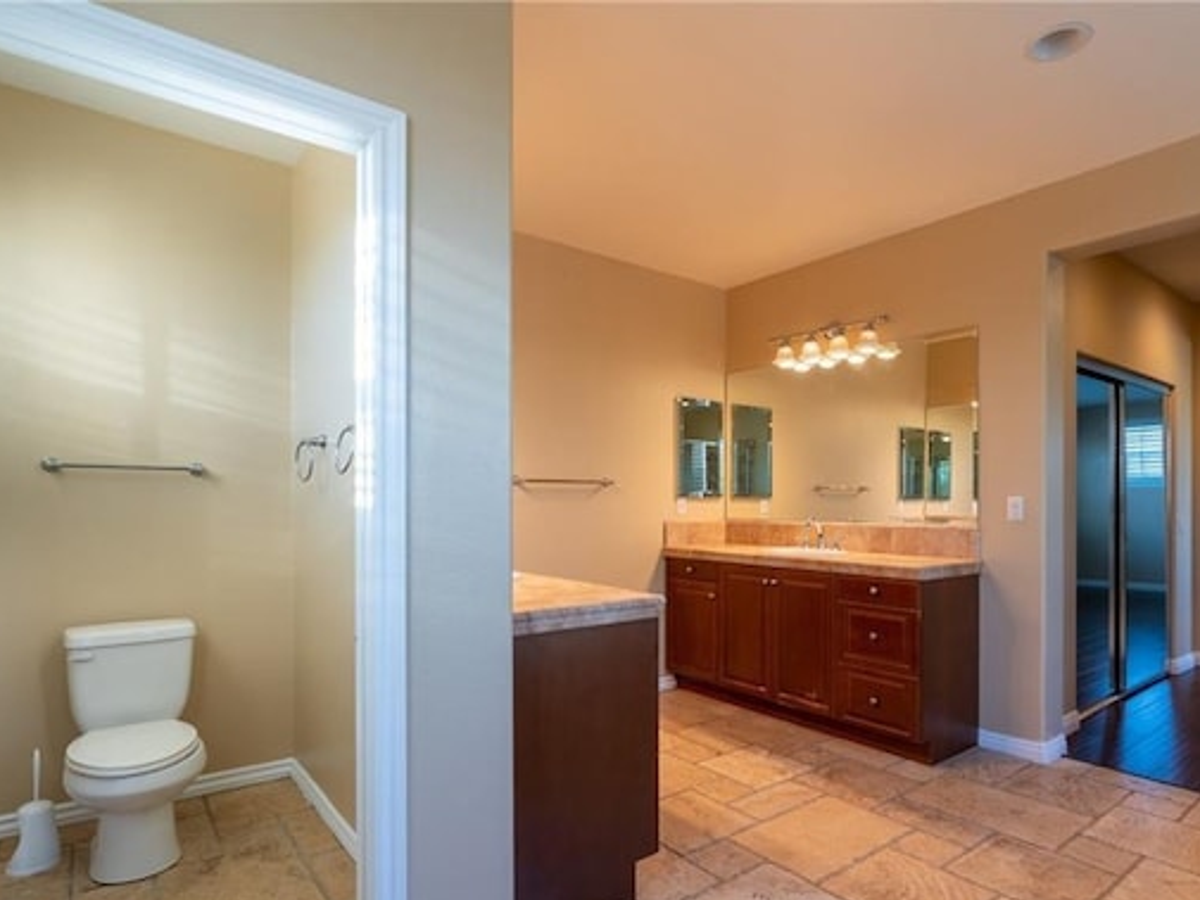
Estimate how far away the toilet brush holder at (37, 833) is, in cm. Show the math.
Edge pixels: (43, 798), (27, 877)
Real span ~ 26.4 cm
Apparent span = sqrt((43 - 27)**2 + (877 - 798)**2) = 81 px
Focal length ~ 710 px
Depth = focal length * real span / apparent span = 710 * 26.4 / 81 = 231.4 cm
